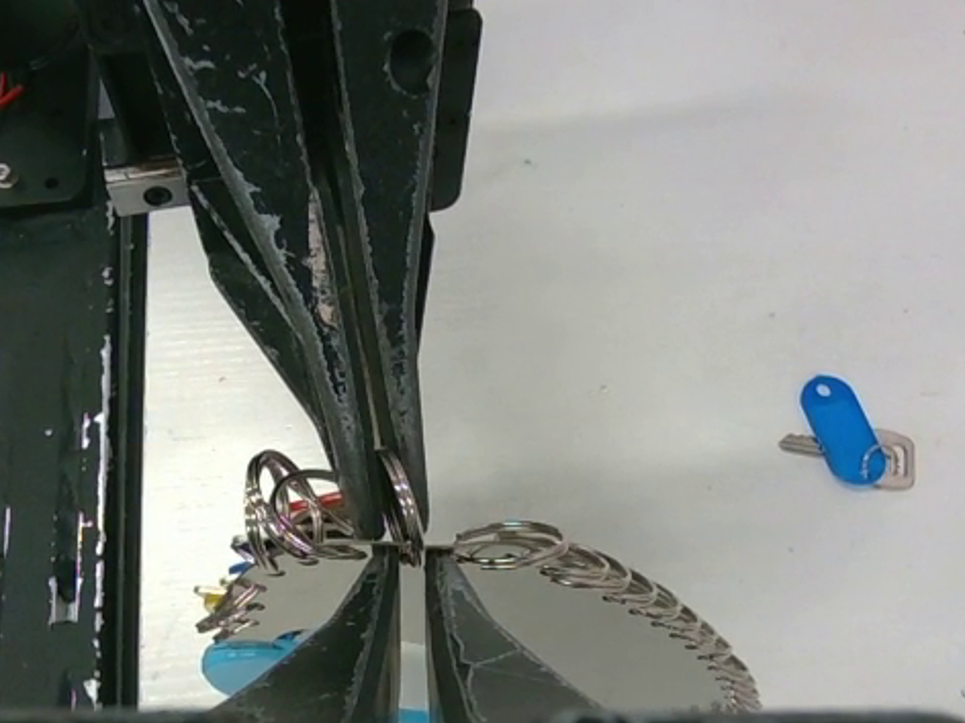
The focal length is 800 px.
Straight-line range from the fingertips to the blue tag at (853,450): 9.5 inches.
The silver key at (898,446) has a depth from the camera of 12.6 inches.
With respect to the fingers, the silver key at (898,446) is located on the right.
